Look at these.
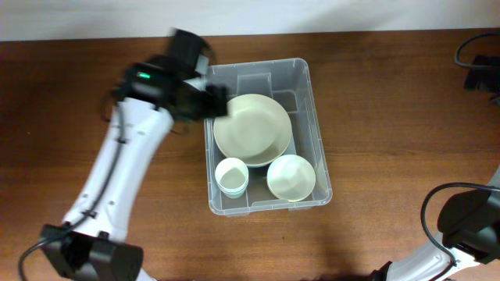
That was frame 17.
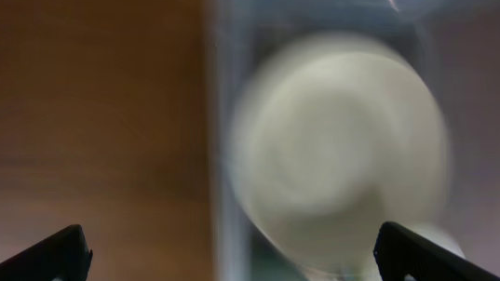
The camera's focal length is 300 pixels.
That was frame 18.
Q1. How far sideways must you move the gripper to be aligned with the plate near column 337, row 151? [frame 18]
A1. right: 10.7 centimeters

